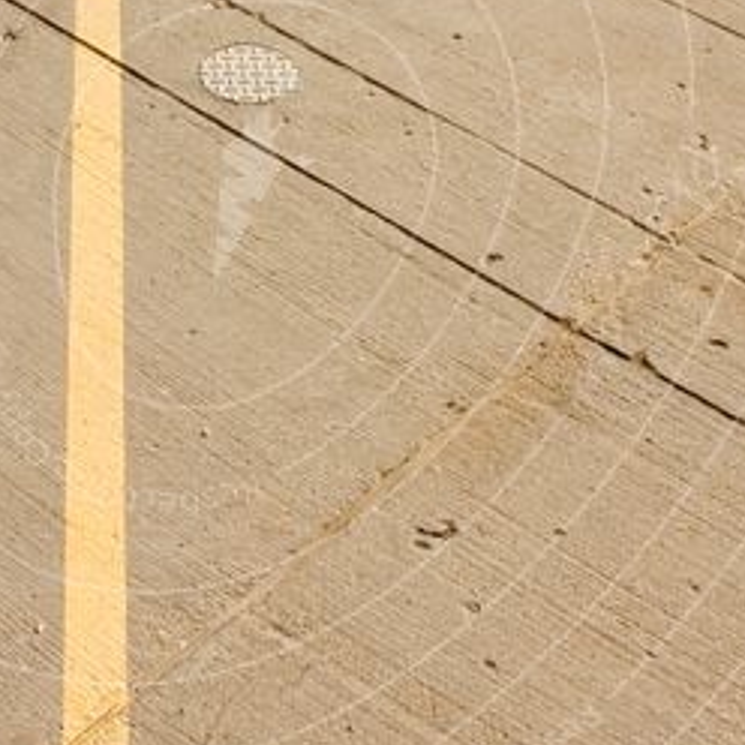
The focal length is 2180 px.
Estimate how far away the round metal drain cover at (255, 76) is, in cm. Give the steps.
Edges: (199, 77), (300, 77)
True span ≈ 27.4 cm
Span in pixels = 300 - 199 = 101 px
Distance = focal length · true span / span in pixels = 2180 · 27.4 / 101 = 591.4 cm
